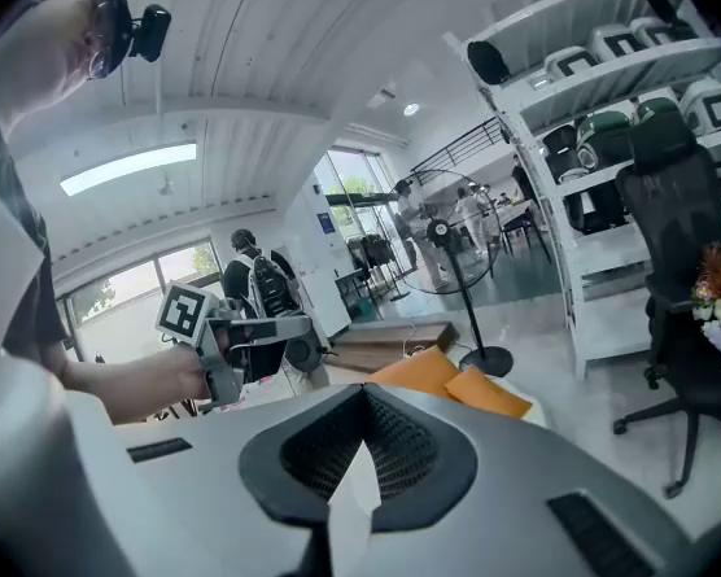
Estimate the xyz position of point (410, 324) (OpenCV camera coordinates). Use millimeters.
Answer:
(590, 431, 2253)

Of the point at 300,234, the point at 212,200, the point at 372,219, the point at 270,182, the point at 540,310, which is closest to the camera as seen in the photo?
the point at 540,310

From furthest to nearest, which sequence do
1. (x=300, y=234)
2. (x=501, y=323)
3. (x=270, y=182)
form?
1. (x=300, y=234)
2. (x=270, y=182)
3. (x=501, y=323)

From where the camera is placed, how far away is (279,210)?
3.38 meters

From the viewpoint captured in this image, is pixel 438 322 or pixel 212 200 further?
pixel 212 200

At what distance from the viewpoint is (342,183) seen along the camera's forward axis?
4.91m

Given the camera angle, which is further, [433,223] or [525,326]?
[525,326]

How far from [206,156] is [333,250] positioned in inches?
107.42

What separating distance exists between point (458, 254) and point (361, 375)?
1598mm

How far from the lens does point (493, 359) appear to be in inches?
49.02

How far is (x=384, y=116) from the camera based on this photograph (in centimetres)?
512.0

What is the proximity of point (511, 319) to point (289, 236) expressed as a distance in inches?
137.95

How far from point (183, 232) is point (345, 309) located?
290.9 cm

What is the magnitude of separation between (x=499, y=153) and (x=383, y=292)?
19.296 feet

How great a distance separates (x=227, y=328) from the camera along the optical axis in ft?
0.68

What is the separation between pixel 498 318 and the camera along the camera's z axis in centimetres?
151.6

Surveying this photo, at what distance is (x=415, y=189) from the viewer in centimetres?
111.9

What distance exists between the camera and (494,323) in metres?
1.56

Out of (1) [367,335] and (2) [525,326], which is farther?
(1) [367,335]

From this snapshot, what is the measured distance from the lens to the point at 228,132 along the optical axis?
1466 millimetres

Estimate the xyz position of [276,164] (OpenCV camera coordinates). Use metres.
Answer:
(-1.202, -1.792, 2.399)

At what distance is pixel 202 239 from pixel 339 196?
3263 mm

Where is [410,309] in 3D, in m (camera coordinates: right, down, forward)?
(0.671, 0.280, 2.577)
